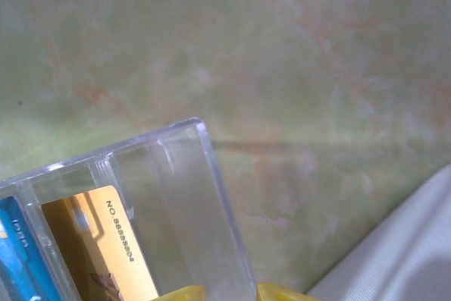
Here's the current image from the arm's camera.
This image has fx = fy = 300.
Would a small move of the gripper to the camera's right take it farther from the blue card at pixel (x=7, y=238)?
yes
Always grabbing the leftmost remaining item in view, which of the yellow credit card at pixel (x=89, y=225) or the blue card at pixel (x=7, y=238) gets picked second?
the yellow credit card
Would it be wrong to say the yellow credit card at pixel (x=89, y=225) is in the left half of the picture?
no
